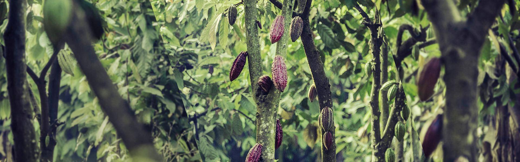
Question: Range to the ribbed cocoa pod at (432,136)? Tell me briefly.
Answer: From the lens, the ribbed cocoa pod at (432,136) is about 6 ft away.

